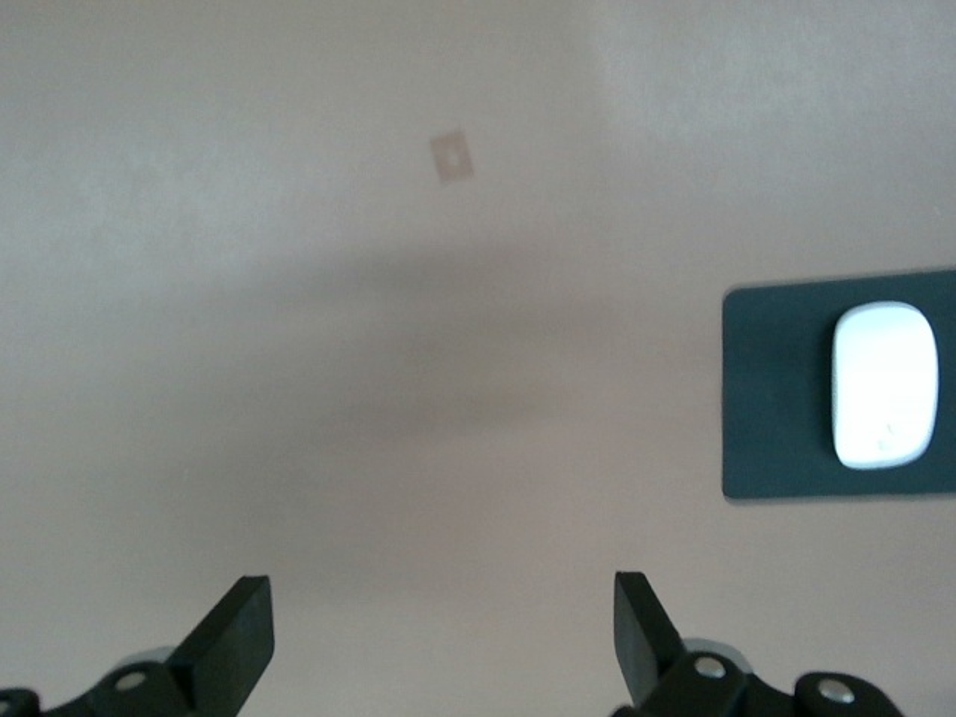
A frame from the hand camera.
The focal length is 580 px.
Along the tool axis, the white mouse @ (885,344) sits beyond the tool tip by 8.1 in.
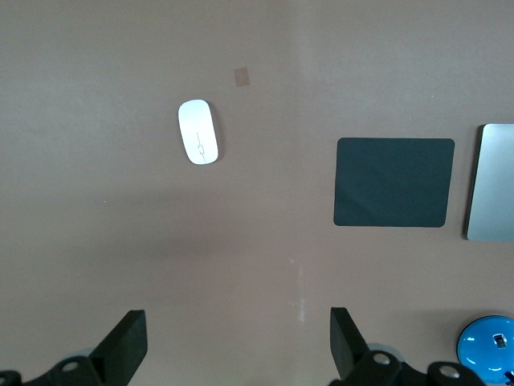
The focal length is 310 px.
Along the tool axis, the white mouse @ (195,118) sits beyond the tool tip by 15.8 in.
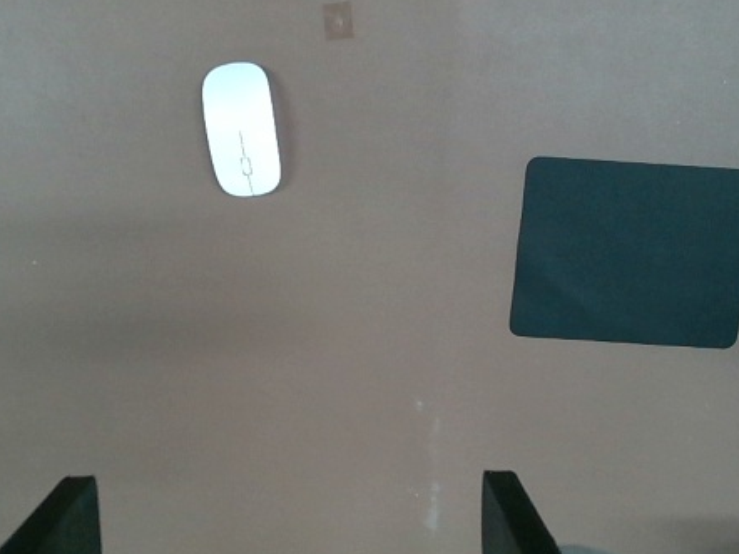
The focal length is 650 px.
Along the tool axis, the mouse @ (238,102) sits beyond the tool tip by 15.8 in.
